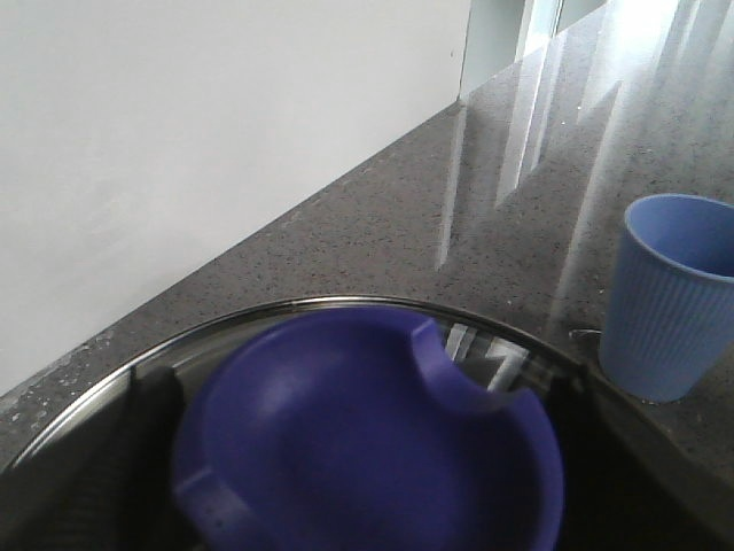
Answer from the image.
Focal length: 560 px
**So how far away from us is the point at (29, 121) in this picture (millimeters)? No need to be exact. Tell me briefly.**
Depth: 265 mm.

**Depth of the point at (37, 336) from the viewer (millimeters)? No need to be exact. Tell me briefly.**
316 mm or so.

**distance from the point at (695, 436) to the point at (313, 372) (millimeters)? No need to be exact. Tell me briefly.**
I get 312 mm.

**For the point at (590, 331) and the point at (695, 436), which is farther from the camera? Tell me briefly.**
The farther one is the point at (590, 331).

**closest to cam between the point at (313, 372) and the point at (383, 261)? Tell me briefly.**
The point at (313, 372) is in front.

**Tell me how far into the scene the point at (372, 459) sits, measured from the camera. Answer in millimeters. No need to be exact. Tell me briefly.**
Estimated at 96 mm.

**The point at (37, 336) and the point at (29, 121): distance (millimeters)? No need to be exact. Tell me briefly.**
Around 122 mm, point to point.

**need distance the point at (383, 261) to the point at (372, 459)
Answer in millimeters. No need to be exact. Tell me briefly.**
That's roughly 353 mm.

